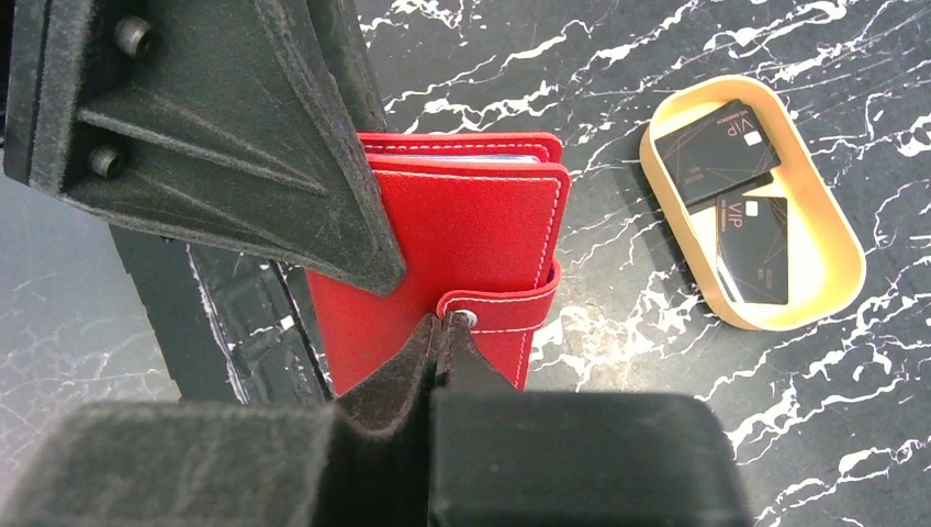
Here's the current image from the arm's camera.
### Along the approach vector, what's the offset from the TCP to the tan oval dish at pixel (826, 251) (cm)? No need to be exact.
15 cm

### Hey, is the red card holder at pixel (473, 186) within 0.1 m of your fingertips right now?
yes

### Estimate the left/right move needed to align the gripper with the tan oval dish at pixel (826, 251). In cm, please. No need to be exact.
28 cm right

